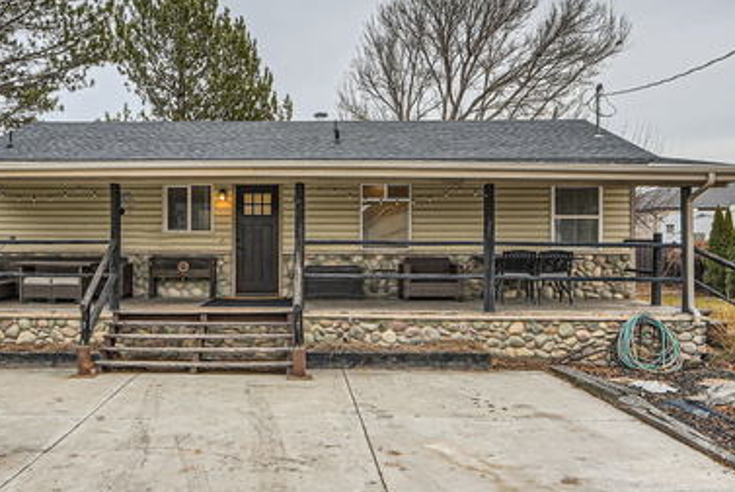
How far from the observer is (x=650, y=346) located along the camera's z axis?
8.22 m

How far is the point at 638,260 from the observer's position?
18.5 metres

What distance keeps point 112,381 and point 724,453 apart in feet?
18.9

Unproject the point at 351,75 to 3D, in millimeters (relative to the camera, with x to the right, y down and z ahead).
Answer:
(-706, -6494, 22532)

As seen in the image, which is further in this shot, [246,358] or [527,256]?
[527,256]

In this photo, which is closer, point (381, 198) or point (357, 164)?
point (357, 164)

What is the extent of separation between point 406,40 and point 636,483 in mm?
19277

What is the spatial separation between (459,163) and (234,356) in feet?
12.7

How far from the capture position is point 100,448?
4209mm

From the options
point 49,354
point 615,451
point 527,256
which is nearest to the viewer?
point 615,451

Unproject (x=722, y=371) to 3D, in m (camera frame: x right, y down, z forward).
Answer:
(4.19, 1.52, 7.68)

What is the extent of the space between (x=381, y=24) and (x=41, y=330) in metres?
17.3

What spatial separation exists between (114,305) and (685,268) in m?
7.81

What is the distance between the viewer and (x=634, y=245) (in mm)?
8566

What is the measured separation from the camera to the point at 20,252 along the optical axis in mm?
9658

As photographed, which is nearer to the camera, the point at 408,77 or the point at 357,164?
the point at 357,164

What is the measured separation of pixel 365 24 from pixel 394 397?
18321mm

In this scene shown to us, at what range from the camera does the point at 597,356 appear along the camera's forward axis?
27.0 feet

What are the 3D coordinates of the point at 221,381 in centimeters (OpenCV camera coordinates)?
(-170, 156, 653)

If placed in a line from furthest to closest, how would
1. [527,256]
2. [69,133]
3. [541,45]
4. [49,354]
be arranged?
[541,45] → [69,133] → [527,256] → [49,354]

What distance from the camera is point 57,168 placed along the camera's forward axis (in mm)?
7378

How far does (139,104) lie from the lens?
1822cm

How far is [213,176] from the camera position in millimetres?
7811
